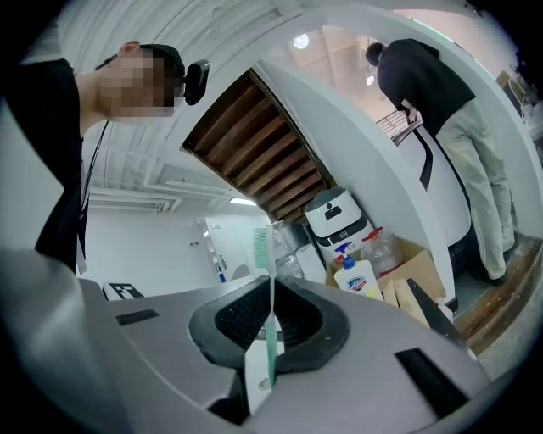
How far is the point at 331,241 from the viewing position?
3.717ft

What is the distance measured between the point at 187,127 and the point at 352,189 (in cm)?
198.7

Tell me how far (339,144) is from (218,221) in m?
2.785

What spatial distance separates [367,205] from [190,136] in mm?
2249

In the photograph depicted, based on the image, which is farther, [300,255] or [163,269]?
[163,269]

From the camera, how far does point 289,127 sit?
1517mm

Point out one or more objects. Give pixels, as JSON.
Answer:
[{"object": "brush", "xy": [271, 348]}]

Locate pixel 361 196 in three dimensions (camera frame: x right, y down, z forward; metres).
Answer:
(0.850, -0.158, 1.078)

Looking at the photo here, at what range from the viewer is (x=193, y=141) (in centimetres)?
146.7

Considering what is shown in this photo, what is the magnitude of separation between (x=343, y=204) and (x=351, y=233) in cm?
27.9

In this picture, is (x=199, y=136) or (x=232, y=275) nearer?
(x=199, y=136)

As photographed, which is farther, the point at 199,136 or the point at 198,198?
the point at 198,198

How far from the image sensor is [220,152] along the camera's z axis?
1.571 metres

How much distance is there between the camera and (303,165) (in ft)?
6.575

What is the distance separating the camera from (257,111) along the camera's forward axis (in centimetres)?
130.4

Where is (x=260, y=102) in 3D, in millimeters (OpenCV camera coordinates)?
(-148, -1342, 1277)

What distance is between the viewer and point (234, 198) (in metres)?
3.053

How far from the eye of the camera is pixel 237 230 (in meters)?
3.286
